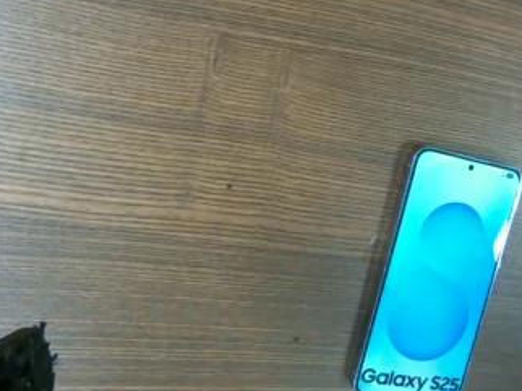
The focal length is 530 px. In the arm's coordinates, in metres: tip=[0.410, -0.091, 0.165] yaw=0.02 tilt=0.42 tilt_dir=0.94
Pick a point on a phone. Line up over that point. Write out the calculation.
Phone: pixel (440, 276)
Where the gripper would land: (213, 197)
Error right in the image ≈ 0.126 m
Error up in the image ≈ -0.049 m
Image right, in the arm's axes = (cos(yaw), sin(yaw)) = (cos(0.02), sin(0.02)) = (1.000, 0.020)
Image up, in the arm's axes = (-sin(yaw), cos(yaw)) = (-0.020, 1.000)
Move = error right × image right + error up × image up = 0.126 × (1.000, 0.020) + (-0.049) × (-0.020, 1.000) = (0.127, -0.046) m
New position = tip + move = (0.410, -0.091) + (0.127, -0.046) = (0.537, -0.137) m
Length of the move = √(0.127² + (-0.046)²) = 0.135 m
Lined up before the move (within 0.02 m)? 0.135 ≥ 0.02, so no
